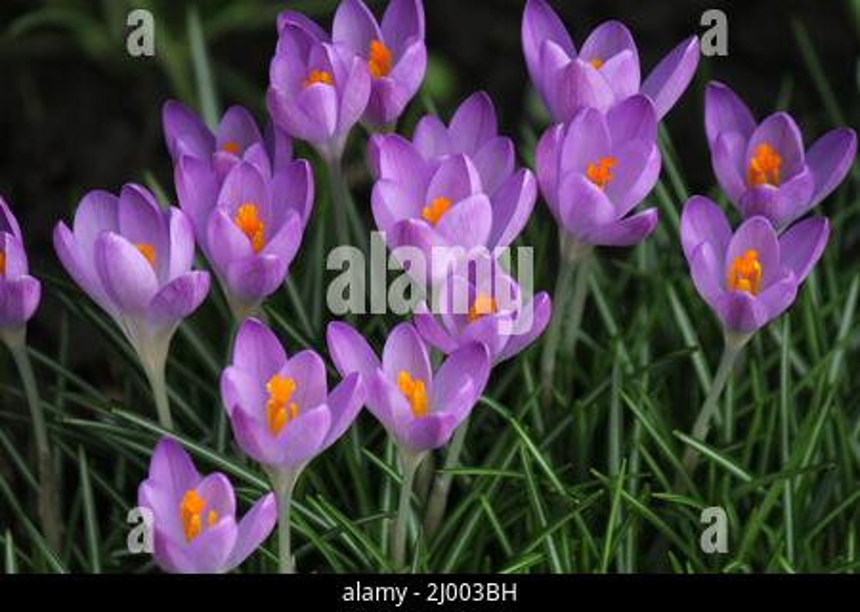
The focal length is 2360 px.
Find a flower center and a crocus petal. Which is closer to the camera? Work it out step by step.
Flower center: pixel (279, 404), depth ≈ 72.6 cm
Crocus petal: pixel (671, 75), depth ≈ 80.4 cm
Comparison: 72.6 < 80.4
Answer: flower center
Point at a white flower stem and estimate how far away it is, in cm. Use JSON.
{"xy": [715, 394], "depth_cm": 80.7}
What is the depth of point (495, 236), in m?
0.773
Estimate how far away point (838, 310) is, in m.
0.952
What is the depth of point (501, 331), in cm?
73.8
